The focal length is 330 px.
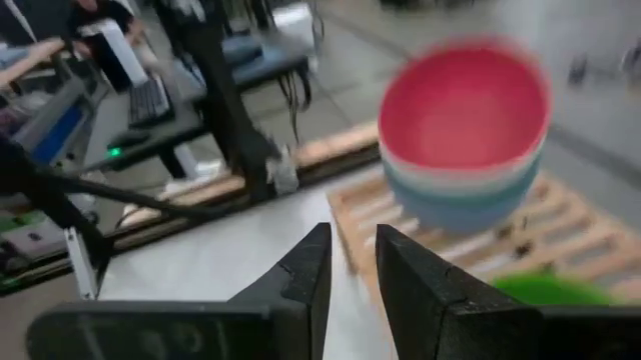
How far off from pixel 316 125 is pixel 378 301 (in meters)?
2.094

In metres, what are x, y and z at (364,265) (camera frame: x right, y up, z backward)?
(0.042, -0.089, -0.345)

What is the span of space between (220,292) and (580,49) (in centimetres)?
310.6

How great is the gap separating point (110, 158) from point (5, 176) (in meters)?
0.409

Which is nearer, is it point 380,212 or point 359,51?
point 380,212

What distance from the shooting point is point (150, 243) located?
0.718 m

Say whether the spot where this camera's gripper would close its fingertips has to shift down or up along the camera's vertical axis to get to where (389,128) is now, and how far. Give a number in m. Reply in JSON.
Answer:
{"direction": "up", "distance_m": 0.072}

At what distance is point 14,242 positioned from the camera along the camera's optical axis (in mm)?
2346

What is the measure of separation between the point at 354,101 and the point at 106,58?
160.2 cm

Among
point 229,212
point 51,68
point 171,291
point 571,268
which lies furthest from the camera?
point 51,68

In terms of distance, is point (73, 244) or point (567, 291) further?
point (73, 244)

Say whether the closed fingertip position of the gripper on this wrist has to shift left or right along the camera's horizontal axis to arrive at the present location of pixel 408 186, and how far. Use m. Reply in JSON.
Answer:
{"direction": "right", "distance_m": 0.065}

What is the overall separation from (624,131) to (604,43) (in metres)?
1.169

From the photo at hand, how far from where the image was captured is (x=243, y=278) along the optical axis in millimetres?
596

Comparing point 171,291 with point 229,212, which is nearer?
point 171,291

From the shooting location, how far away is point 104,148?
97.9 centimetres

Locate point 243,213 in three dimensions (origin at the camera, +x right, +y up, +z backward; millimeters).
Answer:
(-182, -70, -731)

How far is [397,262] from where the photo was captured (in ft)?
0.270

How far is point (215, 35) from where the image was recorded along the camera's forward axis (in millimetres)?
520

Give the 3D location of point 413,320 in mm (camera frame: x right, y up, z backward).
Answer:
(20, -32, -74)

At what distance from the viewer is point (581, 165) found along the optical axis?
5.339 ft

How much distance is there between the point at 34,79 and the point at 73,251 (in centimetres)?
264.0

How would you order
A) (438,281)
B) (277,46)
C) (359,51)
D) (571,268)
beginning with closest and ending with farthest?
(438,281), (571,268), (277,46), (359,51)

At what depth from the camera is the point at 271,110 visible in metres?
2.563

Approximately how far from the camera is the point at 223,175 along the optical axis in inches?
31.99

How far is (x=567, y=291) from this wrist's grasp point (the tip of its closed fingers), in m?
0.203

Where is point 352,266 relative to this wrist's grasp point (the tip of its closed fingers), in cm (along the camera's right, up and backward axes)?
(3.5, -12.4, -44.0)
